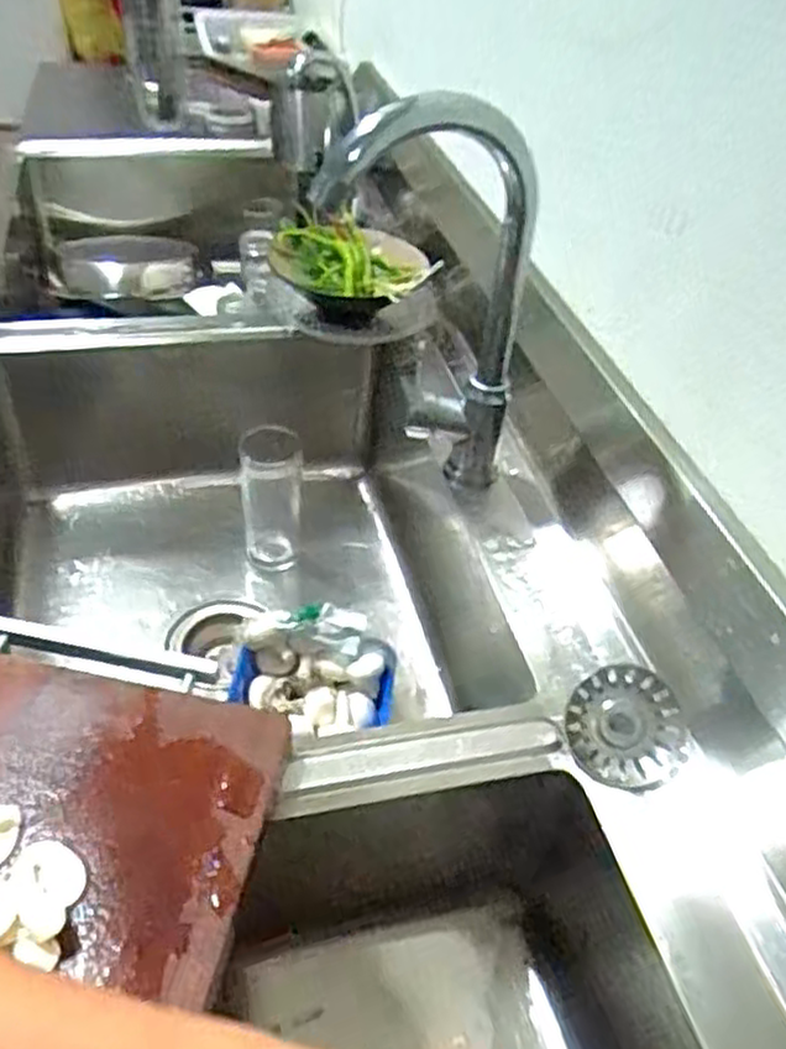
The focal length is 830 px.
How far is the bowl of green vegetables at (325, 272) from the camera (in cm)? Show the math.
Endpoints: (269, 263), (443, 263)
Real size ~ 19.7 cm
Size in pixels = 443 - 269 = 174 px
Distance = focal length * real size / size in pixels = 830 * 19.7 / 174 = 94.0 cm
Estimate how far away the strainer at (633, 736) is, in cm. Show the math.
Endpoints: (627, 663), (628, 791)
Real size ~ 8.3 cm
Size in pixels = sqrt((628 - 627)**2 + (791 - 663)**2) = 128 px
Distance = focal length * real size / size in pixels = 830 * 8.3 / 128 = 53.8 cm
